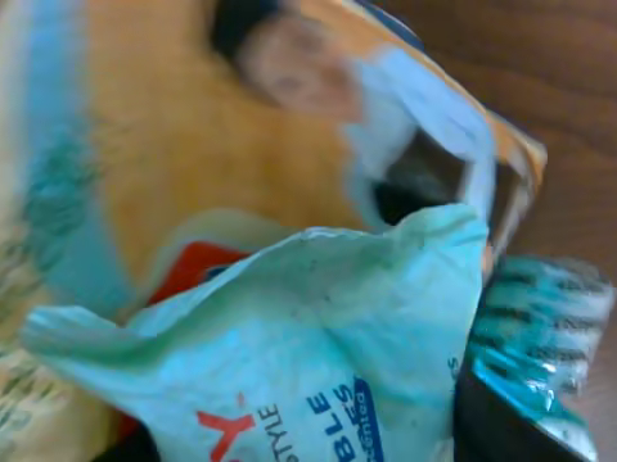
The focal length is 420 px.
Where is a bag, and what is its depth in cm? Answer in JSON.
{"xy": [291, 365], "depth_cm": 6.7}
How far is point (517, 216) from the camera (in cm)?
14.3
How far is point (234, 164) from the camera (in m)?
0.102
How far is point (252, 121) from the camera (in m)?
0.102
